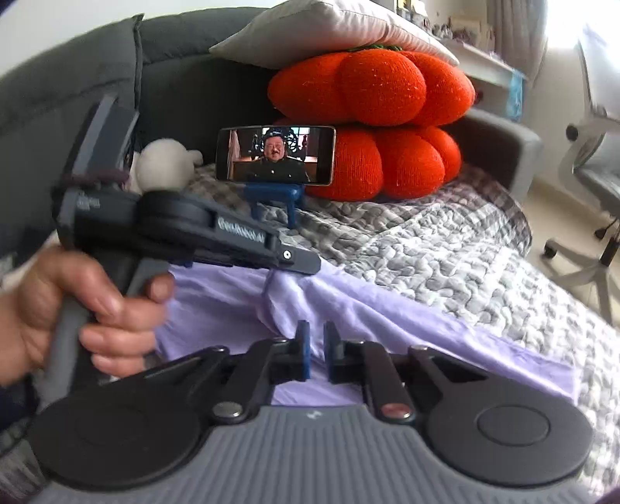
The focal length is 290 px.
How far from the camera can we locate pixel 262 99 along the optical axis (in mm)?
578

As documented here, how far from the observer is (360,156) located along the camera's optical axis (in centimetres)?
37.5

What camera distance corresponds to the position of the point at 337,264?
1.015 ft

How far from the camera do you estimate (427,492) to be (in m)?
0.033

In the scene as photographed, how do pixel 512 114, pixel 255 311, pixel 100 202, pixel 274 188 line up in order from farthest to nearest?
pixel 512 114, pixel 274 188, pixel 255 311, pixel 100 202

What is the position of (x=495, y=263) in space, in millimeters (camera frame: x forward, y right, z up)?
(288, 217, -7)

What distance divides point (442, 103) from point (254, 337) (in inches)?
15.28

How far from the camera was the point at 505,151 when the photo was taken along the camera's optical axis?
1.372 ft

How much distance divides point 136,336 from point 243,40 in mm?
526

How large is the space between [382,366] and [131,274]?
0.490 feet

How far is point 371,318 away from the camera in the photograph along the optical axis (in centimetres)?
18.6

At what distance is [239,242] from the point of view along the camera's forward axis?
147mm

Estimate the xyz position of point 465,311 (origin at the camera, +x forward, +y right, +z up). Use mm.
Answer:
(233, 141, -50)

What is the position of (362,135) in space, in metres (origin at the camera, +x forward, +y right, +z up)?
(0.397, 0.076, 0.182)

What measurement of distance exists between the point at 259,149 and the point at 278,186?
0.057 meters

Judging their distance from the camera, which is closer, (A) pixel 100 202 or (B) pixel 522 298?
(A) pixel 100 202

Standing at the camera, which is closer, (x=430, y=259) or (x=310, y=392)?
(x=310, y=392)

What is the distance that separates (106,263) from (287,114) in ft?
1.210

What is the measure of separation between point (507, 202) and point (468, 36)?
1461mm

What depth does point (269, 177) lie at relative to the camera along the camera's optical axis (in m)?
0.357

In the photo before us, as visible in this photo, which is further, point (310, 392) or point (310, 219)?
point (310, 219)

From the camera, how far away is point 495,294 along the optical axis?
0.245 m

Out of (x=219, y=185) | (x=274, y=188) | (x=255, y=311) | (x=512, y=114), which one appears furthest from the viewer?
(x=512, y=114)
